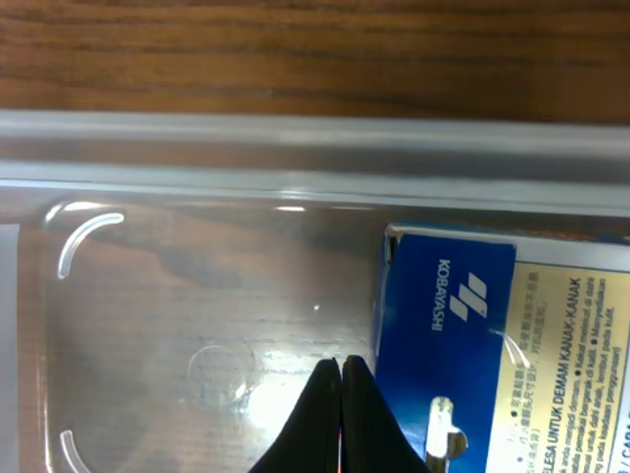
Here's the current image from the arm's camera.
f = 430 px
Q: how far away is the blue-and-yellow box seen at (554, 355) from the point at (442, 401)
Measure in inches.
A: about 1.2 inches
Q: Would you say the blue-and-yellow box seen at (554, 355) or the point at (156, 258) is farther from the camera?
A: the point at (156, 258)
Q: I'd like the distance from the camera to the point at (549, 319). Measure in inches.
A: about 3.9 inches
Q: whats closer to the camera the point at (226, 284) or the point at (453, 293)
A: the point at (453, 293)
